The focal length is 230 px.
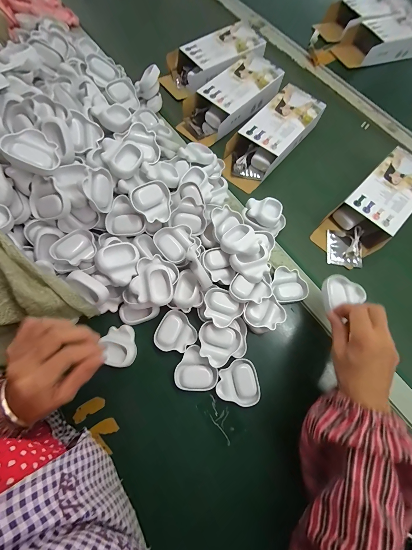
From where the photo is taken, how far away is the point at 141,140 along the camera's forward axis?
1.278 ft

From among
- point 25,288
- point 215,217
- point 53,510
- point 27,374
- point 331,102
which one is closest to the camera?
point 53,510

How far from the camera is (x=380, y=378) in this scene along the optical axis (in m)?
0.249

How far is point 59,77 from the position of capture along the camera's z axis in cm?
40.2

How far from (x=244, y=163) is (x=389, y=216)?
0.281 m

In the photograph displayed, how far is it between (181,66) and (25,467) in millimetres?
742

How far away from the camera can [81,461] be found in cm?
23.5

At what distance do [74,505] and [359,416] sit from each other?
0.287 metres

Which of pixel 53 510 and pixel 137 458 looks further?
pixel 137 458

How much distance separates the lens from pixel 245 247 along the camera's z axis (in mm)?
363

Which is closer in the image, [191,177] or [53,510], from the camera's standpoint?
[53,510]

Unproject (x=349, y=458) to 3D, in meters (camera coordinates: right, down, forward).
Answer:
(0.150, 0.192, 0.242)

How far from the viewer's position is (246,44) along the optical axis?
0.525 m

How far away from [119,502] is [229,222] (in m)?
0.395

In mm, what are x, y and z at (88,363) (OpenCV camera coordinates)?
(-128, 97, 252)

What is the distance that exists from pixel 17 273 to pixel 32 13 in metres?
0.750

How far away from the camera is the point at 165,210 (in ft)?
1.229

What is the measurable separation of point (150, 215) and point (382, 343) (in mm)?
348

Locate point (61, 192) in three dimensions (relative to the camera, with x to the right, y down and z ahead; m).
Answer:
(-0.204, -0.116, 0.324)

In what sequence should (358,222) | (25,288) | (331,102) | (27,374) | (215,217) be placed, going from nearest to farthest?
(27,374) < (25,288) < (215,217) < (358,222) < (331,102)

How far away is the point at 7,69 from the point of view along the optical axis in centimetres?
34.6

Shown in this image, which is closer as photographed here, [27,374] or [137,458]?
[27,374]

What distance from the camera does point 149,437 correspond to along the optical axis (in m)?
0.412
